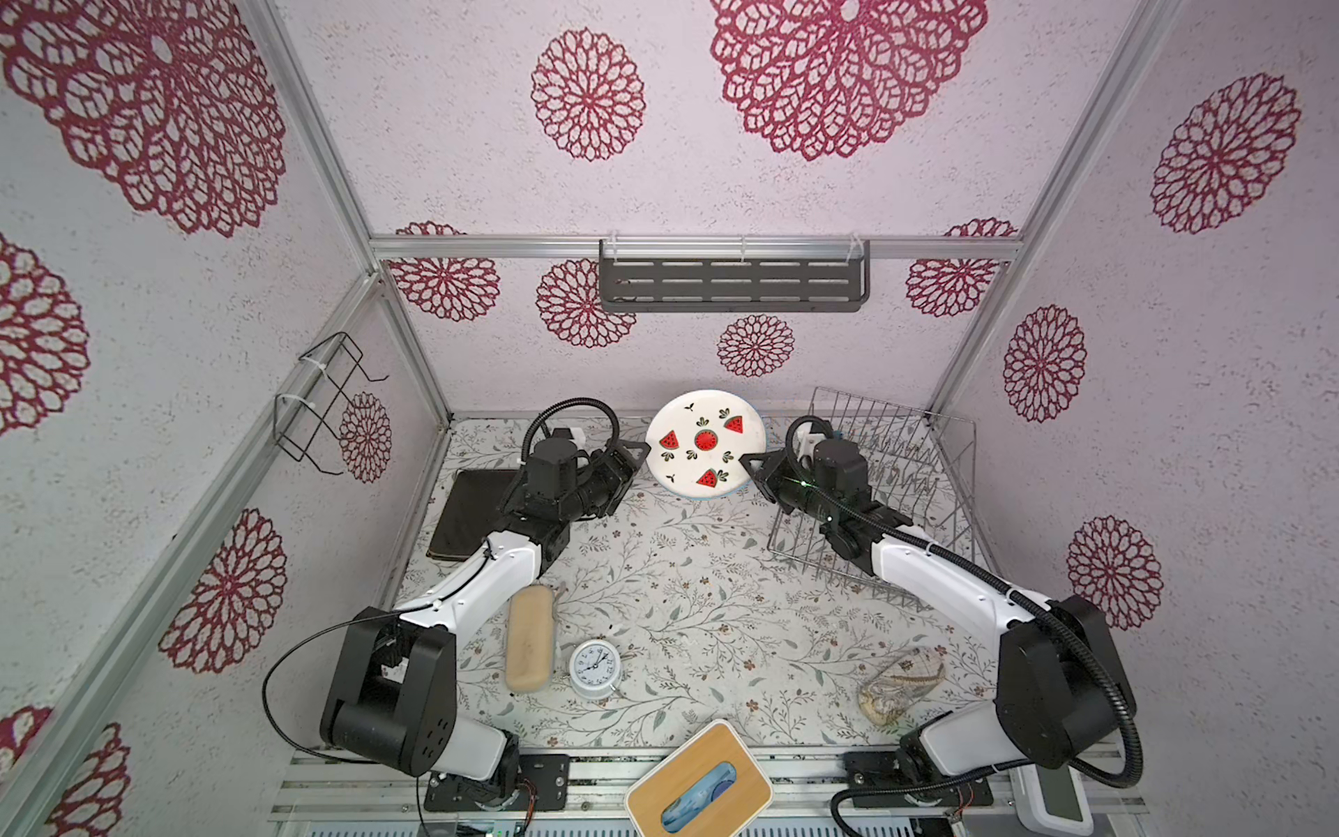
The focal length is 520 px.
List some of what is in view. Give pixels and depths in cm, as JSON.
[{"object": "small white alarm clock", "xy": [595, 667], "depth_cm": 82.9}, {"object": "bamboo lid tissue box", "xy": [706, 782], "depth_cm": 72.5}]
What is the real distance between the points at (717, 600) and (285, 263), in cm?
86.7
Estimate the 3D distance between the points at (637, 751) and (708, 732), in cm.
12.5
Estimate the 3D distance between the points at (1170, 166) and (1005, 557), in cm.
68.3
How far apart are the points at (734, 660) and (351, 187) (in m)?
1.02
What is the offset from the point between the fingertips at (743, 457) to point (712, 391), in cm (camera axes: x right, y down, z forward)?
-4.7, -11.4, 3.5
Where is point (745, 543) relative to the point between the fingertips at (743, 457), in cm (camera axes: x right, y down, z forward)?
3.0, 16.6, 16.9
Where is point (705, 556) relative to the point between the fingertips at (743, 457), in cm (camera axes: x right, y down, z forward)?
-5.1, 18.8, 15.1
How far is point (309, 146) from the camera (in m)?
0.79
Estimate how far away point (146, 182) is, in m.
0.55
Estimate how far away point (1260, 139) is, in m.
0.59
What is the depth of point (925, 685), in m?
0.82
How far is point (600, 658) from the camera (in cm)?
83.6
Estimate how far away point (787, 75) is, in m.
0.76
